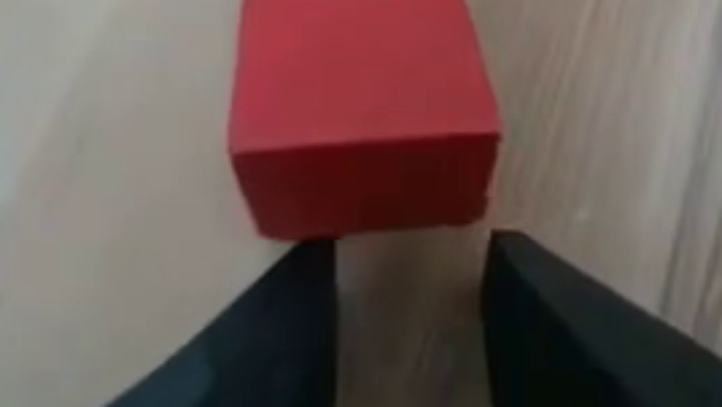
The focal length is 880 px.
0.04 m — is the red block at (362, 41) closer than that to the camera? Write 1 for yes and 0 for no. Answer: 0
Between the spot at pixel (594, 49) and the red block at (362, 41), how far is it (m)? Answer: 0.048
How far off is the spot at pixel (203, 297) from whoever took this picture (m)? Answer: 0.115
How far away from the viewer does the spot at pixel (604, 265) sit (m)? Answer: 0.115
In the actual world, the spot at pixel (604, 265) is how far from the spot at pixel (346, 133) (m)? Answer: 0.046
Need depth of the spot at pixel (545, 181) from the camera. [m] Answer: 0.120
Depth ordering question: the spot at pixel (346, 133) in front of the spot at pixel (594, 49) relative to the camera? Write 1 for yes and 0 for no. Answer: 1
